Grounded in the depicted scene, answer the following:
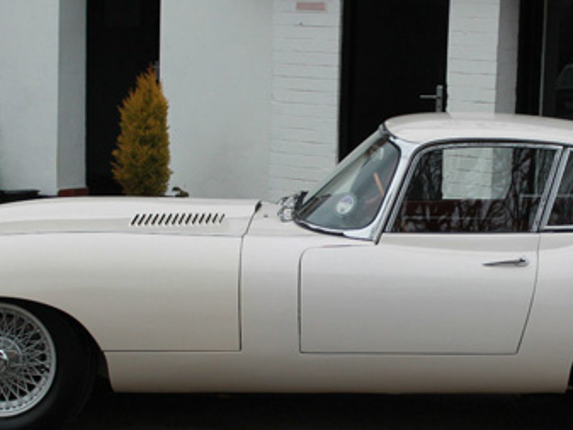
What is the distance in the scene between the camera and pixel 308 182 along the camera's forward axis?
34.9 feet

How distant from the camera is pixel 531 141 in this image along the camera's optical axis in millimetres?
5879

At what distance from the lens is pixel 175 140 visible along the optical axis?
37.8ft

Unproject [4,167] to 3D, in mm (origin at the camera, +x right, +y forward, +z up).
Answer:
(-2635, 12979, 442)

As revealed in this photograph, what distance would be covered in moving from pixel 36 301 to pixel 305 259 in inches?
44.2

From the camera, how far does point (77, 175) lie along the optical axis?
12745 millimetres

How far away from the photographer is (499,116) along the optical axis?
635 cm

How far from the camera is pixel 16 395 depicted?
5.87 m

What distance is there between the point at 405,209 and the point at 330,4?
4892 millimetres

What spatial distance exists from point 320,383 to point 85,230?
3.96 ft

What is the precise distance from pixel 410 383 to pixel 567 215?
38.6 inches

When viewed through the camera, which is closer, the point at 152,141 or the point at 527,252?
the point at 527,252

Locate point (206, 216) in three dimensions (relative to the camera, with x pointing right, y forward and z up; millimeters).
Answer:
(-366, 6310, -9)

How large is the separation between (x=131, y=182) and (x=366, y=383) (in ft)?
18.0

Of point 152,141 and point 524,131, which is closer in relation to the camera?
point 524,131

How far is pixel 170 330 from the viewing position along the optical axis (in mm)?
5710

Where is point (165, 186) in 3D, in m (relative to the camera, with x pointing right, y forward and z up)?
(-0.96, 10.99, 0.23)

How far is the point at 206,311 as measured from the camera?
18.6ft

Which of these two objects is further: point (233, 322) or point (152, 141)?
point (152, 141)

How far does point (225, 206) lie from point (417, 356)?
144 cm

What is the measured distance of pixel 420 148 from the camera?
233 inches
